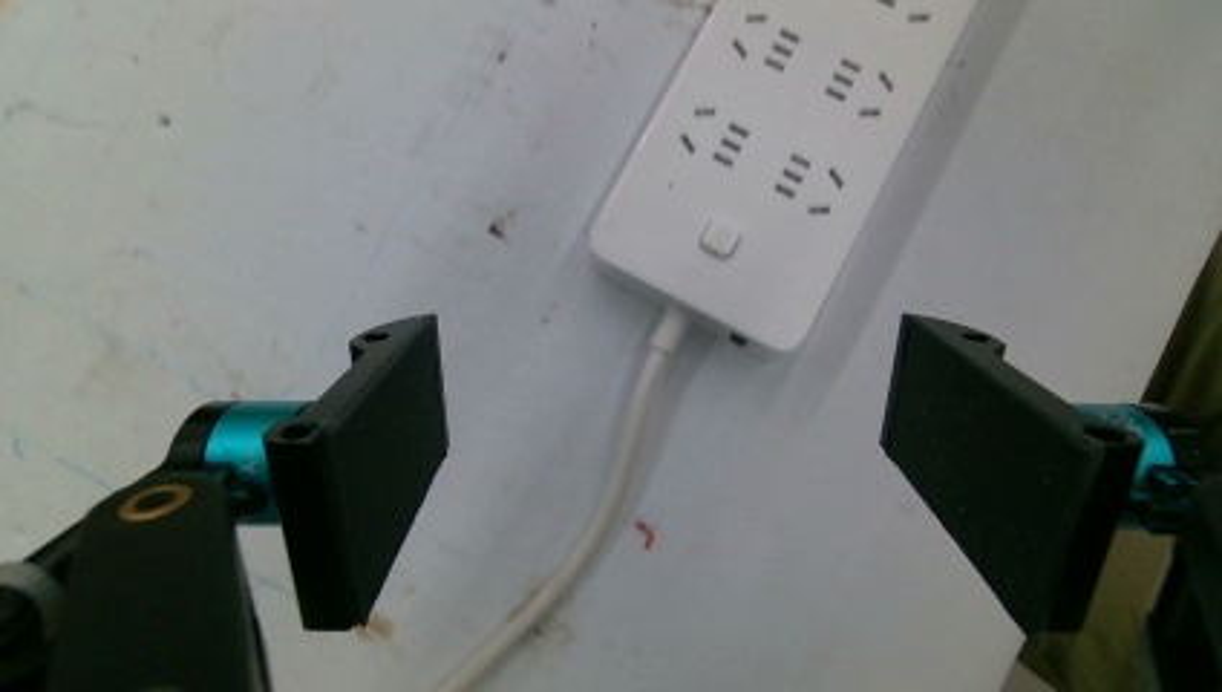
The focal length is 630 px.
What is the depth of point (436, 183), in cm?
26.3
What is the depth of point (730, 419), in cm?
24.8
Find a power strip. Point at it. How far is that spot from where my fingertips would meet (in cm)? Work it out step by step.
Where the fingertips would meet: at (664, 387), depth ≈ 11.4 cm
Power strip: at (739, 200), depth ≈ 22.8 cm
Ahead = object depth - fingertip depth = 22.8 - 11.4 = 11.4 cm
Right of the fingertips ≈ 3.7 cm
Down from the fingertips ≈ -6.1 cm
Total distance = sqrt(ahead^2 + right^2 + down^2) = sqrt(11.4^2 + 3.7^2 + (-6.1)^2) = 13.4 cm
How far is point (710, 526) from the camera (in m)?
0.244
